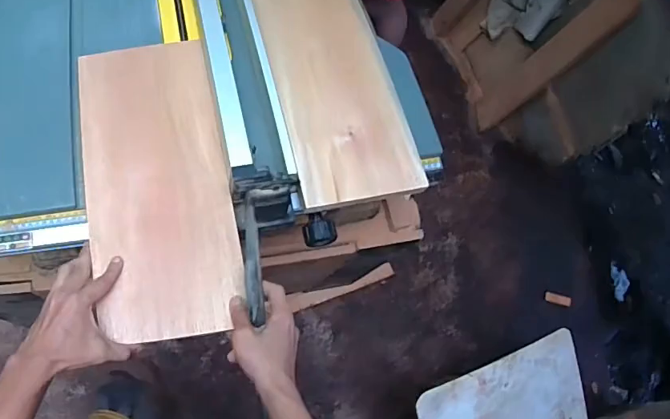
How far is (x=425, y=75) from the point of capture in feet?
6.34

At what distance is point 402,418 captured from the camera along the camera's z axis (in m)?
1.41

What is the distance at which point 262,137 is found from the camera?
0.61m

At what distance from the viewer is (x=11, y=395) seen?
0.39m

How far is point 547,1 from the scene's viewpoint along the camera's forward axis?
60.49 inches

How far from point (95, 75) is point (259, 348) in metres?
0.41

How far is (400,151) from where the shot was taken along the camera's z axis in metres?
0.67

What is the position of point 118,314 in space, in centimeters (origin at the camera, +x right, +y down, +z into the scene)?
(-23.8, 12.2, 51.1)

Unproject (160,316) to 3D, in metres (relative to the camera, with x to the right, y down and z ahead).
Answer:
(-0.193, 0.123, 0.524)

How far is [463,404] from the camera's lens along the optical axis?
3.559ft

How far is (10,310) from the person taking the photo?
2.959 feet

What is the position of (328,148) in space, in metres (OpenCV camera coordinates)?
(-0.008, -0.080, 0.647)

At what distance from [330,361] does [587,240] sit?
136.1 centimetres

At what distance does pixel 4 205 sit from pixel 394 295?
4.010 feet

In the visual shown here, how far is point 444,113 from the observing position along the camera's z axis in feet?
6.14

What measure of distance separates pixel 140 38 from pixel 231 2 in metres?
0.15
